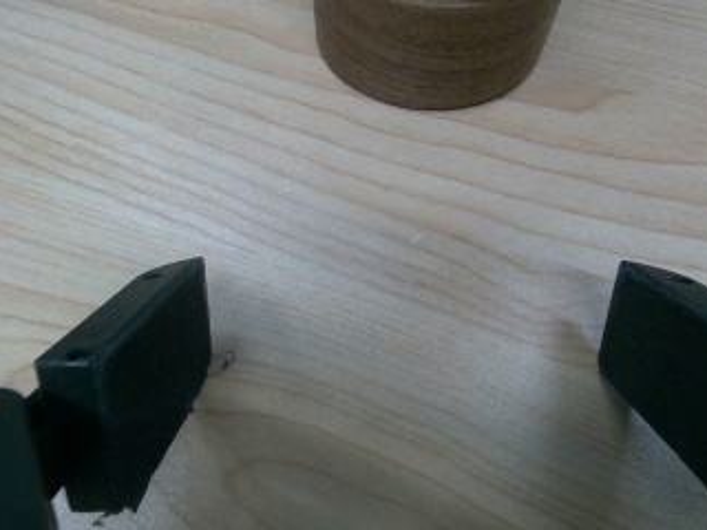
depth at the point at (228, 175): 0.12m
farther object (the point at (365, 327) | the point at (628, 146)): the point at (628, 146)
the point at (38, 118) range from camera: 0.13m
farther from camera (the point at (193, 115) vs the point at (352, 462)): the point at (193, 115)
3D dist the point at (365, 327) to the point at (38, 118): 0.11m
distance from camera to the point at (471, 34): 0.11m
